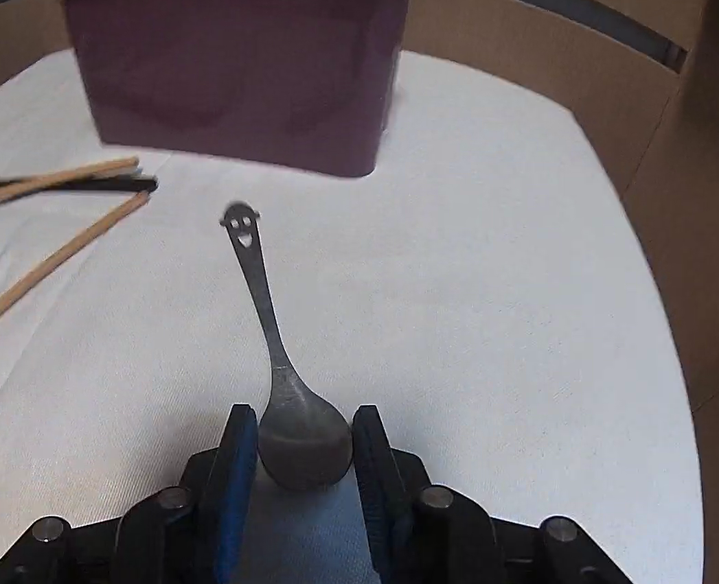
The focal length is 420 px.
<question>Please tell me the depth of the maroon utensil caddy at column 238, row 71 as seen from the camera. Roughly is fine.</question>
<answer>approximately 0.18 meters</answer>
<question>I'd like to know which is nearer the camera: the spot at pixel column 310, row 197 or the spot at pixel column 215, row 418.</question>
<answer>the spot at pixel column 215, row 418</answer>
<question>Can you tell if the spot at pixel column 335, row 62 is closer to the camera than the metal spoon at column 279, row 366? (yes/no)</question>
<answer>no</answer>
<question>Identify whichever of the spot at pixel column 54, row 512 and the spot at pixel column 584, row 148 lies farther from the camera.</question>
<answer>the spot at pixel column 584, row 148</answer>
